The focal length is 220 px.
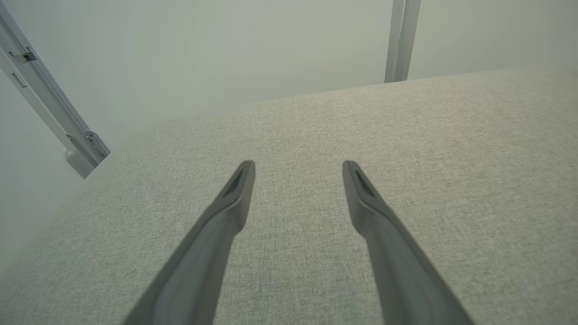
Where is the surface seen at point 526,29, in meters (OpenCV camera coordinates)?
(0.679, -0.364, 0.583)

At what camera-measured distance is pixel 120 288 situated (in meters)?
0.154

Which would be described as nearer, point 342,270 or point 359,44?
point 342,270

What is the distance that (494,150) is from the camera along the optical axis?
19.7cm

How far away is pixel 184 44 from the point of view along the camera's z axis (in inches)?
22.26

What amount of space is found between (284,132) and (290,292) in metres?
0.181

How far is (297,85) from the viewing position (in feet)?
2.144

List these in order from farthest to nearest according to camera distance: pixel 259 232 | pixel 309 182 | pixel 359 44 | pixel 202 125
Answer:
pixel 359 44
pixel 202 125
pixel 309 182
pixel 259 232

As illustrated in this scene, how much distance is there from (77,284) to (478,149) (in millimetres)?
362

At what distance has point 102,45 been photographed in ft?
1.806

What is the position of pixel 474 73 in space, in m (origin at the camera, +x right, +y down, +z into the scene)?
(0.311, -0.139, 0.356)

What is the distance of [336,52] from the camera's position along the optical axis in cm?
60.2

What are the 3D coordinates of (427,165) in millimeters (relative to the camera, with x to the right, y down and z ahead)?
(124, 8, 196)

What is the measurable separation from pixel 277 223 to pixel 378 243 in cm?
11.2

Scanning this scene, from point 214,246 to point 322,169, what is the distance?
15.5 cm

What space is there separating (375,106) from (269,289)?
256mm

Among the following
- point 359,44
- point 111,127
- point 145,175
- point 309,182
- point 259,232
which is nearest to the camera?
point 259,232

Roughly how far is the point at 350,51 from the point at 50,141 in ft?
2.730

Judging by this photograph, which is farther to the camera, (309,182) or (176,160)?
(176,160)

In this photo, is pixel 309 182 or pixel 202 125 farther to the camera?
pixel 202 125

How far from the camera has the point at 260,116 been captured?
32.7 centimetres

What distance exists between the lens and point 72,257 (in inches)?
7.16

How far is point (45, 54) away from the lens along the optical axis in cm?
54.9
